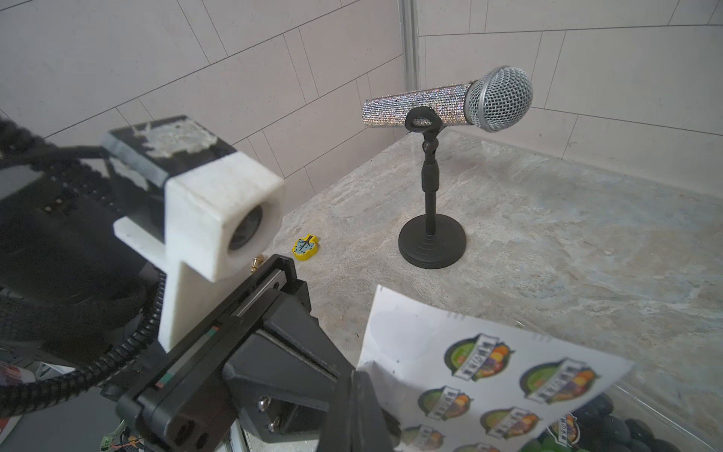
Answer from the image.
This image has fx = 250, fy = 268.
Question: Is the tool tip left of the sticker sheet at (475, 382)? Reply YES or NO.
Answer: YES

